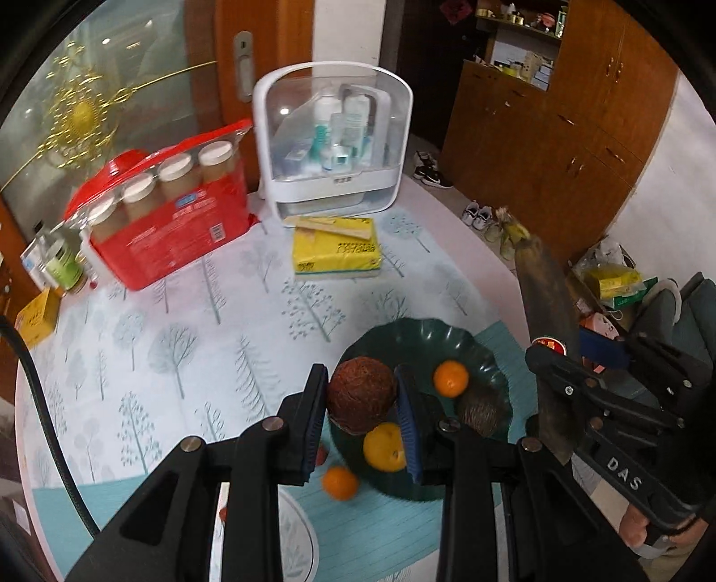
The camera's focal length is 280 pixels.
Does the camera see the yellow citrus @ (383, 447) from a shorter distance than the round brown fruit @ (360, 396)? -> No.
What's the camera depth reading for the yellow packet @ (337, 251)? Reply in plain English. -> The yellow packet @ (337, 251) sits about 39.8 cm away.
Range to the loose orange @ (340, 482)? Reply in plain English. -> Roughly 24.2 cm.
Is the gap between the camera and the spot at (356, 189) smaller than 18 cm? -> No.
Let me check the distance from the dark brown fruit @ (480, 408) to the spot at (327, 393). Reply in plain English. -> I'd say 24.3 cm.
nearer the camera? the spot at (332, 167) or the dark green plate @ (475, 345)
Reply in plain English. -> The nearer one is the dark green plate @ (475, 345).
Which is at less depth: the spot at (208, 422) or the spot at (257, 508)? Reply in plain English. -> Looks like the spot at (257, 508).
